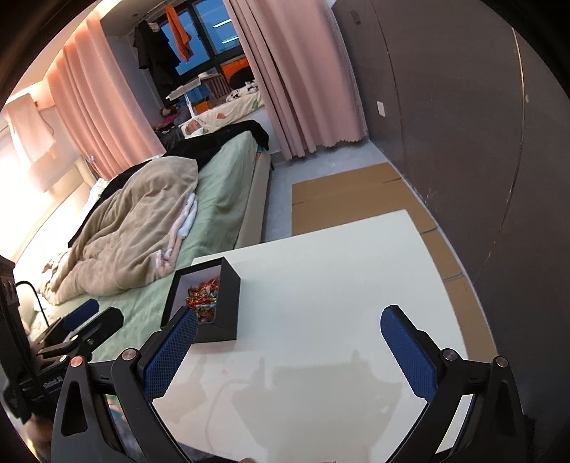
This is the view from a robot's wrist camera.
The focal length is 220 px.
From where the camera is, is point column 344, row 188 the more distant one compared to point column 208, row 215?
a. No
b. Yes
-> b
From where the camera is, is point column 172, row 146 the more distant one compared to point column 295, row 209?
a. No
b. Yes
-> b
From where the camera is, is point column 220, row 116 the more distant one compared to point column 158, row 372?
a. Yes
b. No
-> a
